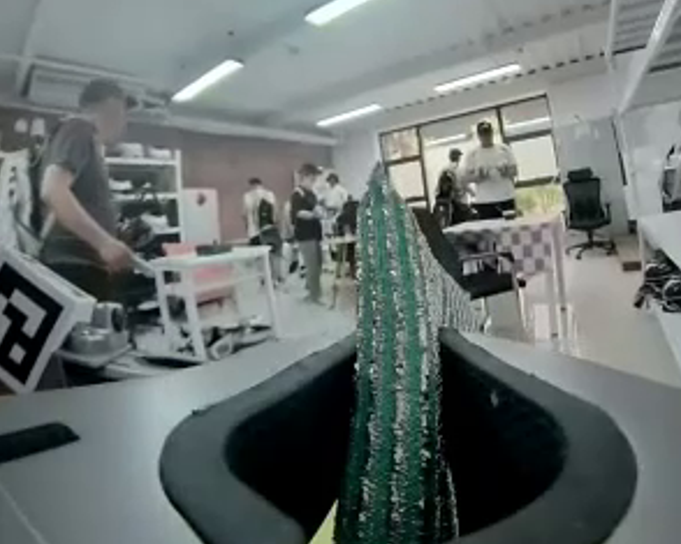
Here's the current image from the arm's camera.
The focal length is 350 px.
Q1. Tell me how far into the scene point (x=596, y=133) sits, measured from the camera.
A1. 407 centimeters

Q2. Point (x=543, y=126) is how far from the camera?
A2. 428 centimeters

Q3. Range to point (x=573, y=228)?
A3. 407 centimeters

